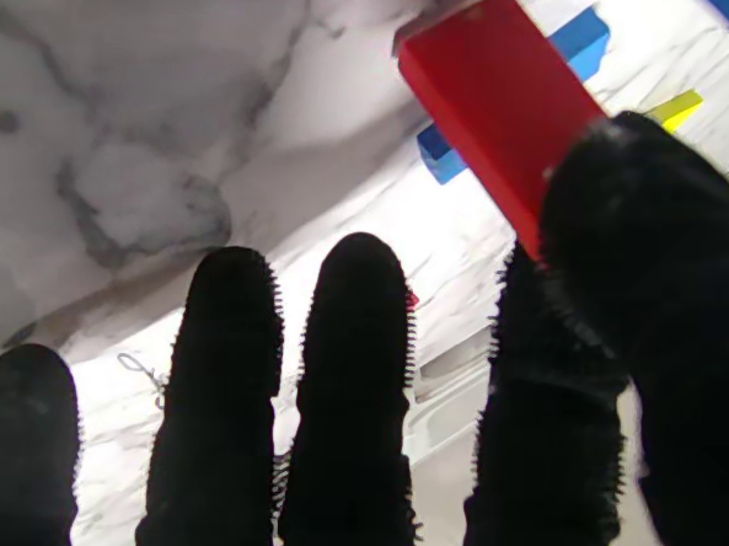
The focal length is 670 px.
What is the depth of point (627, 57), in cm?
18.2
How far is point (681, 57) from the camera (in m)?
0.219
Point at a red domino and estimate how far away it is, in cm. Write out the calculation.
Pixel: (500, 100)
Endpoints: (456, 152), (572, 67)
Size in pixels = √((572 - 456)² + (152 - 67)²) = 144 px
Real size ≈ 2.3 cm
Distance = focal length × real size / size in pixels = 670 × 2.3 / 144 = 10.7 cm
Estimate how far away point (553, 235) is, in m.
0.081
